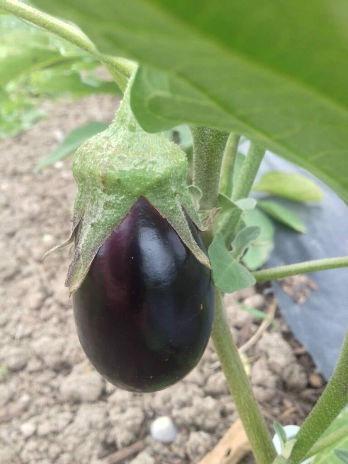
Estimate the true distance between the dry stick @ 260,328 and the plant stem @ 207,162. I need it in m.
=> 0.363
Looking at the picture, what's the actual width of the white pebble in m?
=> 0.024
Which one is deeper in the image, the white pebble or the green calyx?
=> white pebble
Quick check: width of the eggplant @ 145,304 in m?
=> 0.074
